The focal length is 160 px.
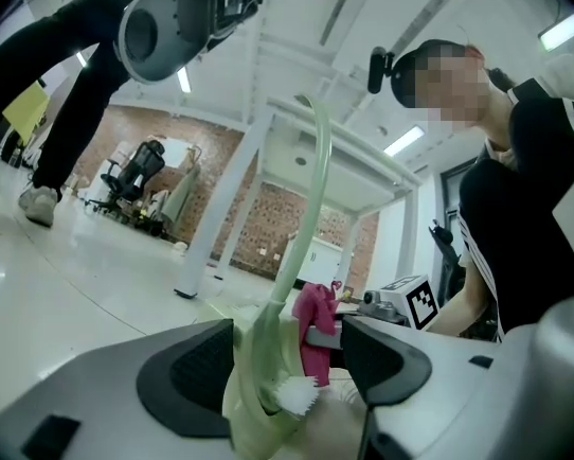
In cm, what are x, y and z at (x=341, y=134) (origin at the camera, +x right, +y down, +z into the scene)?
(22.3, -39.9, 59.2)

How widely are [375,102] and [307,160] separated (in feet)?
8.294

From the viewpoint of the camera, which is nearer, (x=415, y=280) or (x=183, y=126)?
(x=415, y=280)

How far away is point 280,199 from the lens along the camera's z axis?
2885 mm

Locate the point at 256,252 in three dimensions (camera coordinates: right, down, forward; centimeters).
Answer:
(-50.1, 37.7, 260.1)

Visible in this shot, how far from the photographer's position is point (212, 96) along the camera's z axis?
8.688ft

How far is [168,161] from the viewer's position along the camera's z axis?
2.086m

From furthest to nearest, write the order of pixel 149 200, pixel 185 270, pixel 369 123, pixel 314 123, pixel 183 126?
pixel 183 126
pixel 369 123
pixel 149 200
pixel 314 123
pixel 185 270

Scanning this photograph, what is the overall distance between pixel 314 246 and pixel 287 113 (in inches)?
78.75

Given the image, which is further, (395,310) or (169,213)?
(169,213)

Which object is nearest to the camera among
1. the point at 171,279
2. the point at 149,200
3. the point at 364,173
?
the point at 171,279

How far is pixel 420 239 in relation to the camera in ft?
7.112

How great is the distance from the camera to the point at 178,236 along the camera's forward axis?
232.1 centimetres

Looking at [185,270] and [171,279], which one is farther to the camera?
[171,279]

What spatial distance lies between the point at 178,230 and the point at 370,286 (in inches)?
146.97

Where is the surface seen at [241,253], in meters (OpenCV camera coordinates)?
(-0.736, 0.387, 2.535)

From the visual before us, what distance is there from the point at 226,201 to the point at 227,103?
363.6 cm

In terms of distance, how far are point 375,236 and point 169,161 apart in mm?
4153

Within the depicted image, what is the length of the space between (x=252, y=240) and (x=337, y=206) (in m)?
1.800

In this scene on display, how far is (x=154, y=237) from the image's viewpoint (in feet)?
5.932

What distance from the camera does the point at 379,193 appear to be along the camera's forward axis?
0.690m

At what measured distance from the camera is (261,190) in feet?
9.281

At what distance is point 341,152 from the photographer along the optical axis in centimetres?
64.0
